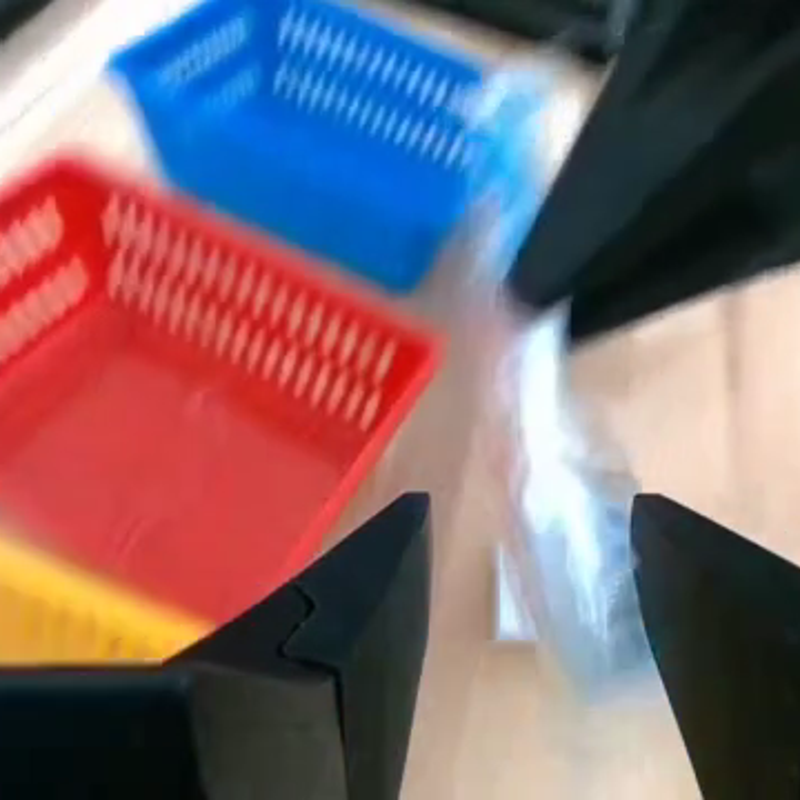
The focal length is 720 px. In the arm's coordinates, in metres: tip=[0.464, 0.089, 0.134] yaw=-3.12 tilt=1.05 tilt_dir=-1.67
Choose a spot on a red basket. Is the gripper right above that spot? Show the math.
Red basket: at (112, 356)
Going straight down, the gripper lands at: (408, 758)
Error right in the picture ≈ -0.121 m
Error up in the picture ≈ 0.129 m
Picture right, in the arm's axes = (cos(yaw), sin(yaw)) = (cos(-3.12), sin(-3.12)) = (-1.000, -0.022)
Picture up, in the arm's axes = (-sin(yaw), cos(yaw)) = (0.022, -1.000)
Move = error right × picture right + error up × picture up = -0.121 × (-1.000, -0.022) + 0.129 × (0.022, -1.000) = (0.124, -0.126) m
Goal = tip + move = (0.464, 0.089) + (0.124, -0.126) = (0.588, -0.037) m
Distance to move = √(0.124² + (-0.126)²) = 0.177 m
Lined up (within 0.02 m)? 0.177 ≥ 0.02, so no
